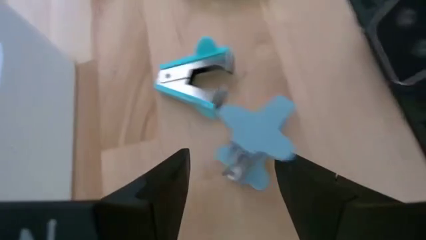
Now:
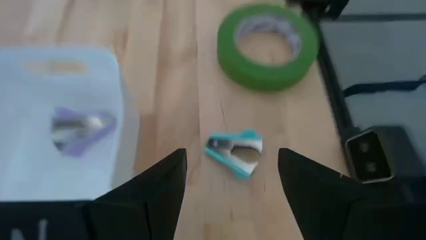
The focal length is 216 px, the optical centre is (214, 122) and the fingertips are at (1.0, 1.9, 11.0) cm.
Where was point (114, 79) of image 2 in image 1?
out of view
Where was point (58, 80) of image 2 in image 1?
out of view
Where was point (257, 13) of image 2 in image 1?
out of view
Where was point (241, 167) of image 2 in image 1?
[204, 99]
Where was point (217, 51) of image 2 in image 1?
out of view
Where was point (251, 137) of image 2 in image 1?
[212, 50]
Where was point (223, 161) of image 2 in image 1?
[181, 96]
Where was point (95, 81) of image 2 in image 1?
out of view
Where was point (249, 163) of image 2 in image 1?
[214, 90]
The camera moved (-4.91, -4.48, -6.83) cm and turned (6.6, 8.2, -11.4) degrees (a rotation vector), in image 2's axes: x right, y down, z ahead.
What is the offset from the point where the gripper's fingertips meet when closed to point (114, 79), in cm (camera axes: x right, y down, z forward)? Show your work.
Same point in image 1: out of view, so can't triangulate
Depth by eye ≈ 19.9 cm
Right of the camera = (x - centre x) * depth / focal length = (114 - 214) * 19.9 / 216 = -9.2 cm
Down from the camera = (y - centre y) * depth / focal length = (79 - 122) * 19.9 / 216 = -4.0 cm
From the fingertips = (right, down, depth) - fingertips = (-9.2, -4.0, 19.9) - (1.0, 1.9, 11.0) = (-10.2, -5.9, 8.9) cm
Is that point where the fingertips would close? no
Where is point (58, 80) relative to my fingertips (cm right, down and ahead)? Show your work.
Same point in image 1: out of view, so can't triangulate
Depth by eye ≈ 21.3 cm
Right of the camera ≈ -15.6 cm
Down from the camera ≈ -4.2 cm
From the fingertips = (right, down, depth) - fingertips = (-15.6, -4.2, 21.3) - (1.0, 1.9, 11.0) = (-16.6, -6.1, 10.3) cm
Is that point where the fingertips would close? no
